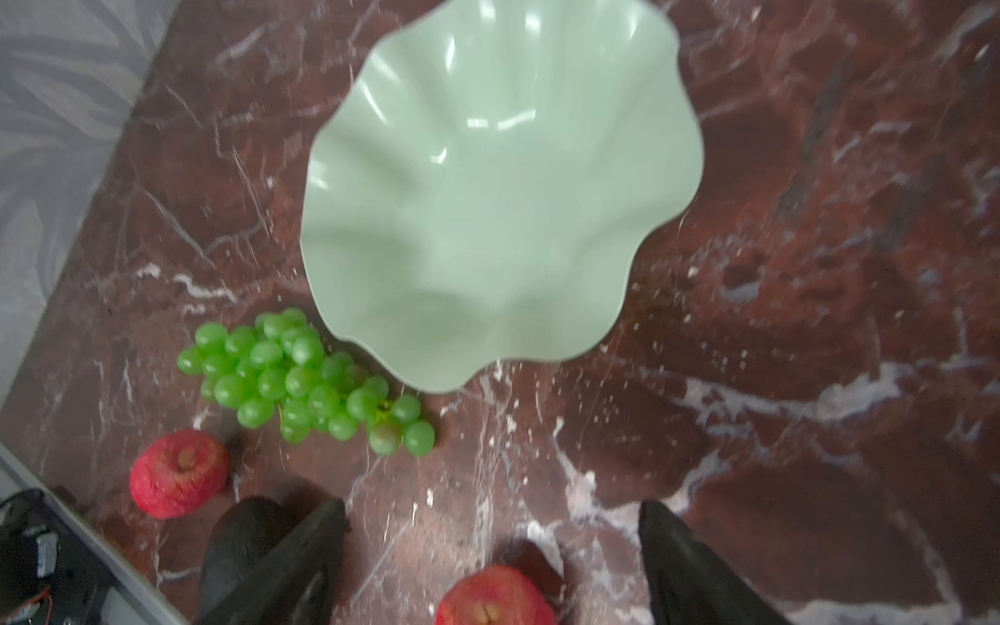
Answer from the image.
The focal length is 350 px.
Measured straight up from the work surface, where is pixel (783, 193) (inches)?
0.0 in.
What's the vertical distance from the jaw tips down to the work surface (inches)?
4.5 in.
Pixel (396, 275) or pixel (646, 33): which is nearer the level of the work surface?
Pixel (396, 275).
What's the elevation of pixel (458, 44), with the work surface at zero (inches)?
1.9 in.
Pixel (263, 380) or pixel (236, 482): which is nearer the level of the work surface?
Pixel (236, 482).
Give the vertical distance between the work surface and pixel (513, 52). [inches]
1.6 in.
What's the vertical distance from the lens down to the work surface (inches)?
8.3 in.
